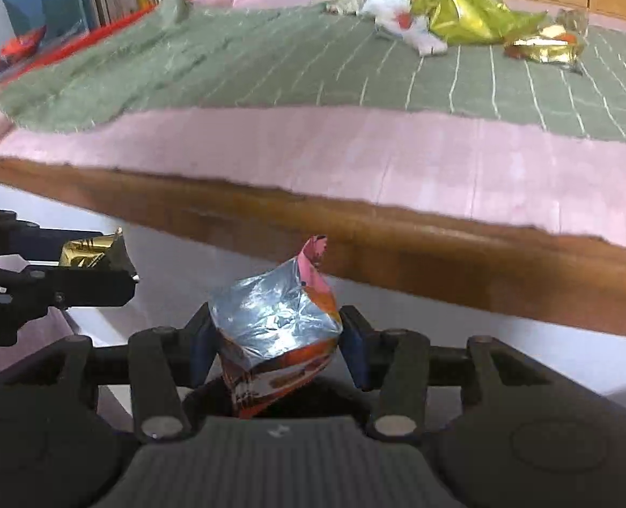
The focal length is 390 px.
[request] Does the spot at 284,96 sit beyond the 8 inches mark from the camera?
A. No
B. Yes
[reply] B.
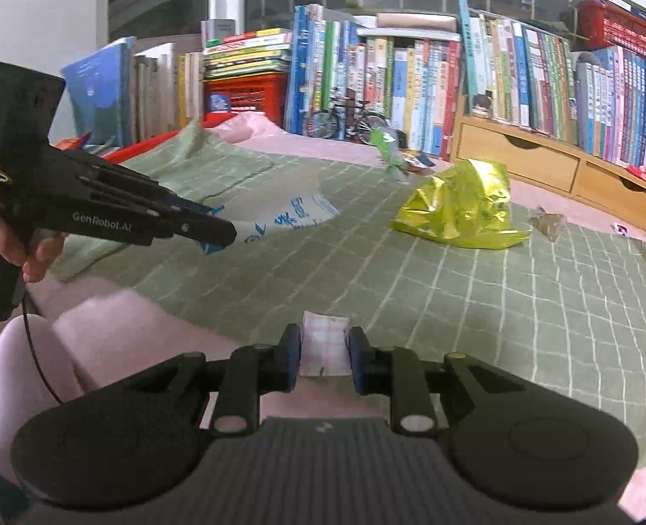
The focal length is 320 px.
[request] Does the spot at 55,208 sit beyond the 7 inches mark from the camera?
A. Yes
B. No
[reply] B.
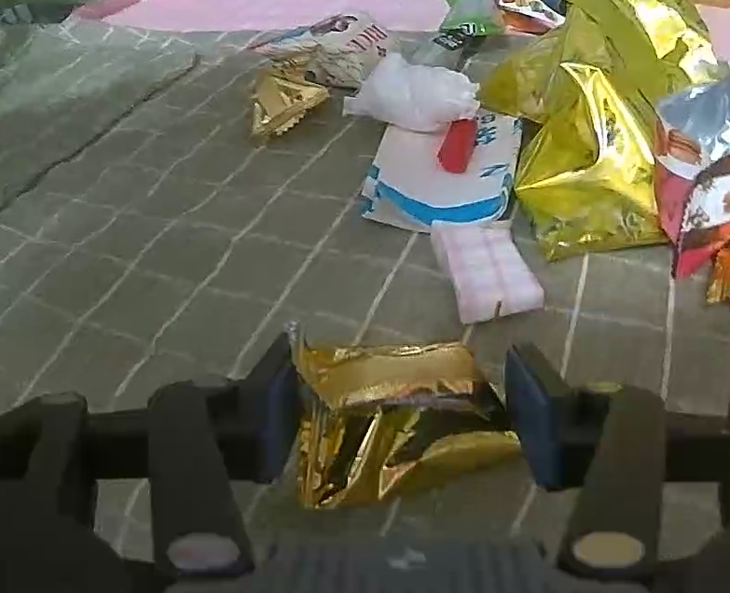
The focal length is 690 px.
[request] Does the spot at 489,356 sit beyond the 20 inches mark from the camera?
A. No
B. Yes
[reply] A.
